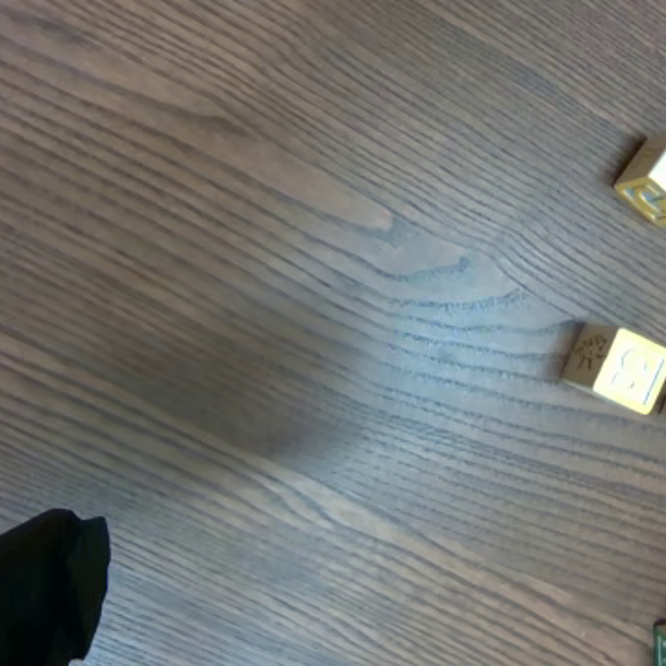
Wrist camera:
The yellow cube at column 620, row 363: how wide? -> Around 41 mm across.
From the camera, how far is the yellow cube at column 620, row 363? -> It's roughly 260 mm from the lens.
